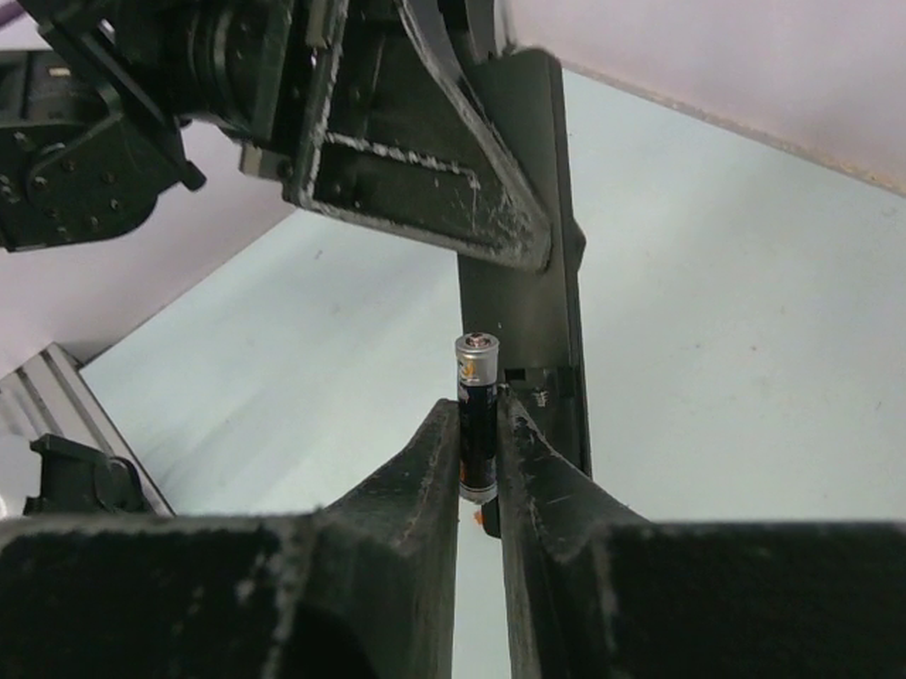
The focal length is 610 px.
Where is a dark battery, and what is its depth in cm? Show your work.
Location: (477, 347)
Opposite edges: (477, 333), (477, 502)
Size in the image = 502 - 333 = 169 px
Physical size: about 3.9 cm
Distance from the camera = focal length * physical size / size in the image = 610 * 3.9 / 169 = 14.1 cm
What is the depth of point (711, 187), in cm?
66.2
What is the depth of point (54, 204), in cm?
23.9
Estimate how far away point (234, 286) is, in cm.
69.7
